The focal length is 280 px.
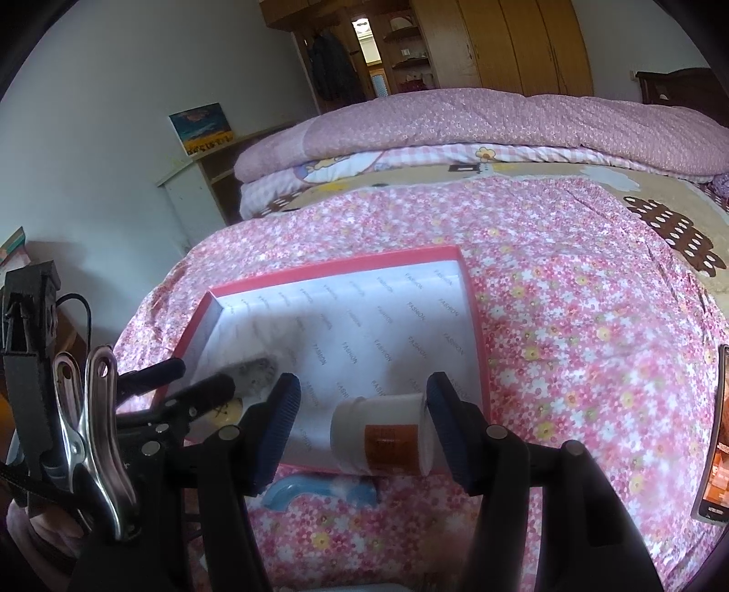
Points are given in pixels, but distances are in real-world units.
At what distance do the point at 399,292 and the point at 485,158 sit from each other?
21.93 inches

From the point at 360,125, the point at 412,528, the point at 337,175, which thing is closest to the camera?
the point at 412,528

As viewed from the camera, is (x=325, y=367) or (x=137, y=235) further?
(x=137, y=235)

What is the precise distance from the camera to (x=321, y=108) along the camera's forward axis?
2733mm

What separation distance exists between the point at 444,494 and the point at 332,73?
3.40 metres

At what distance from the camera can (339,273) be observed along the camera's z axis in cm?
26.2

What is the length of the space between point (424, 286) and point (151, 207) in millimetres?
1610

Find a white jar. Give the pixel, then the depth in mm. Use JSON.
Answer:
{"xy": [383, 433], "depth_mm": 111}

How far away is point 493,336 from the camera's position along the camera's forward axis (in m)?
0.20

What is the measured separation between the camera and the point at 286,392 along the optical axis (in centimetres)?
9.9

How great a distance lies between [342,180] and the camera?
708mm

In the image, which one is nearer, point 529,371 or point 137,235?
point 529,371

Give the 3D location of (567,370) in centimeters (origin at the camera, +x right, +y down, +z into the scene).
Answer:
(14.1, 4.5, 15.4)

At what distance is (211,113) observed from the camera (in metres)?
1.41

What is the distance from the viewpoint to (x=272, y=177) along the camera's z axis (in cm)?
77.1

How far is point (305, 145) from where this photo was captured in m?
0.68

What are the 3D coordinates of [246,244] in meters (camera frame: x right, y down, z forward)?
(-0.215, -0.112, 0.472)

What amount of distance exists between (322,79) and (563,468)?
11.558ft
